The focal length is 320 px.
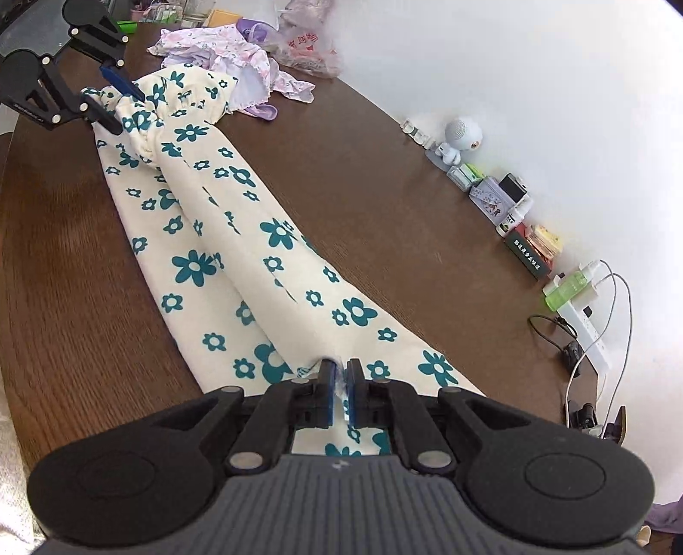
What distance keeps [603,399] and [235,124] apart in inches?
35.08

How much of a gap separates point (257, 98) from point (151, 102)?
20.7 centimetres

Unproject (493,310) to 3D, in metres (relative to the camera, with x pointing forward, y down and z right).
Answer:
(0.372, 0.040, 0.192)

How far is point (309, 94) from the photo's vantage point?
521 millimetres

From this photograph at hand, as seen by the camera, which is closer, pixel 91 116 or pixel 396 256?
pixel 91 116

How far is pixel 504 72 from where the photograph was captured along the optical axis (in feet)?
1.780

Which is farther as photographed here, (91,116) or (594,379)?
(594,379)

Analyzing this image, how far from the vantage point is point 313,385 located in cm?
9.6

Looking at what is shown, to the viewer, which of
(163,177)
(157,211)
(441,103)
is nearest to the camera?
(157,211)

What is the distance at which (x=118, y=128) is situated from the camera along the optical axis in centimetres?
21.0

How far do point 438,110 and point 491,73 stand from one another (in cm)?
16.8

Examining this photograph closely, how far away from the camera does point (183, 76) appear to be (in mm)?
267

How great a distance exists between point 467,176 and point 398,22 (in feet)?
1.634

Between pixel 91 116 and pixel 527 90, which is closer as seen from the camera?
pixel 91 116

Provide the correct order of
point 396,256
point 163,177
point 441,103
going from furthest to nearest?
point 441,103
point 396,256
point 163,177

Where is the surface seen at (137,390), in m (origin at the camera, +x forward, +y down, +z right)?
(0.142, 0.061, -0.112)

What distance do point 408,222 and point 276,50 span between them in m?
0.632

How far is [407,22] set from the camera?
64.5 centimetres

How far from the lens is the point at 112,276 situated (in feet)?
0.565

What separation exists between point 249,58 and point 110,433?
512mm

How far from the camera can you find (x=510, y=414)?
6.7cm

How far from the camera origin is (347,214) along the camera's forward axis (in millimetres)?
343

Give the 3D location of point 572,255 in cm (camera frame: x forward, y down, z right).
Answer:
(55.4, -5.1, 49.1)
